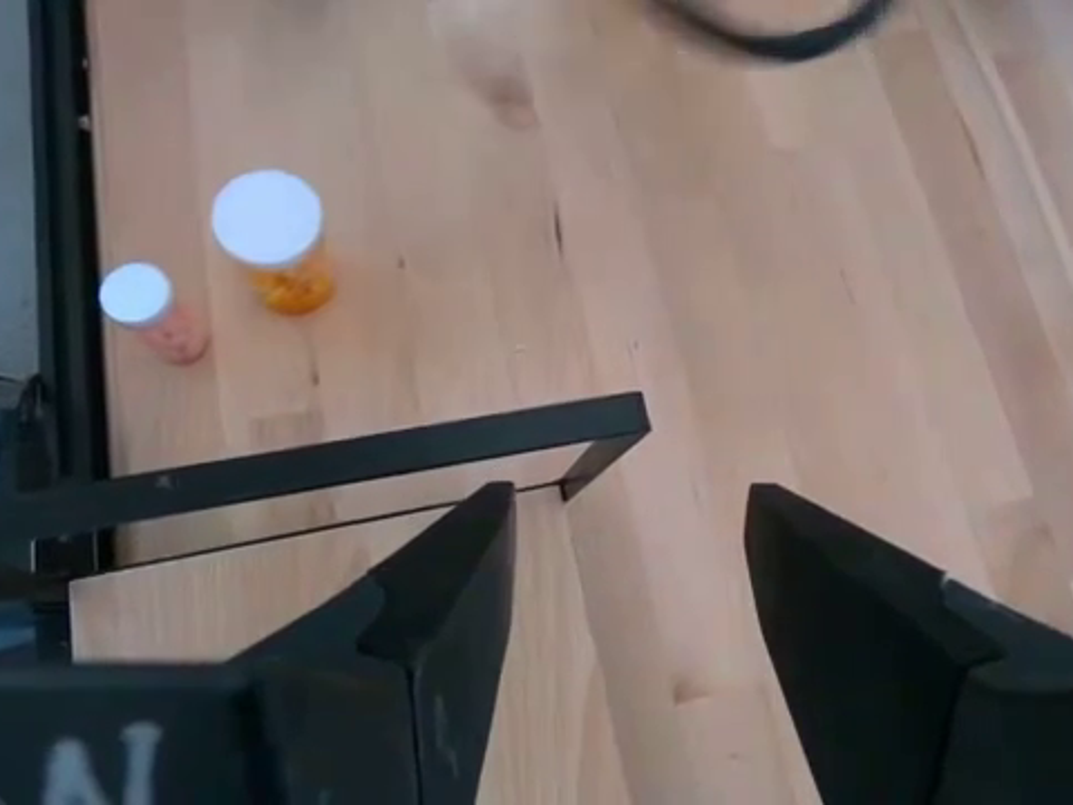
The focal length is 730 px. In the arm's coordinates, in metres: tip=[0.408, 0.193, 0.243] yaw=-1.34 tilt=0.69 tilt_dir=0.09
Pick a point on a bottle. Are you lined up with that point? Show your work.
Bottle: at (139, 305)
Where the gripper would land, going straight down: (540, 600)
Error right in the image: about -0.169 m
Error up in the image: about 0.114 m
Image right, in the arm's axes = (cos(yaw), sin(yaw)) = (cos(-1.34), sin(-1.34)) = (0.229, -0.973)
Image up, in the arm's axes = (-sin(yaw), cos(yaw)) = (0.973, 0.229)
Move = error right * image right + error up * image up = -0.169 * (0.229, -0.973) + 0.114 * (0.973, 0.229) = (0.072, 0.191) m
New position = tip + move = (0.408, 0.193) + (0.072, 0.191) = (0.480, 0.384) m
Distance to move = sqrt(0.072^2 + 0.191^2) = 0.204 m
Lined up (within 0.02 m)? 0.204 >= 0.02, so no
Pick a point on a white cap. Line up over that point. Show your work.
White cap: at (264, 204)
Where the gripper would land, going straight down: (540, 600)
Error right in the image: about -0.125 m
Error up in the image: about 0.163 m
Image right, in the arm's axes = (cos(yaw), sin(yaw)) = (cos(-1.34), sin(-1.34)) = (0.229, -0.973)
Image up, in the arm's axes = (-sin(yaw), cos(yaw)) = (0.973, 0.229)
Move = error right * image right + error up * image up = -0.125 * (0.229, -0.973) + 0.163 * (0.973, 0.229) = (0.130, 0.159) m
New position = tip + move = (0.408, 0.193) + (0.130, 0.159) = (0.538, 0.352) m
Distance to move = sqrt(0.130^2 + 0.159^2) = 0.205 m
Lined up to begin with (within 0.02 m)? 0.205 >= 0.02, so no
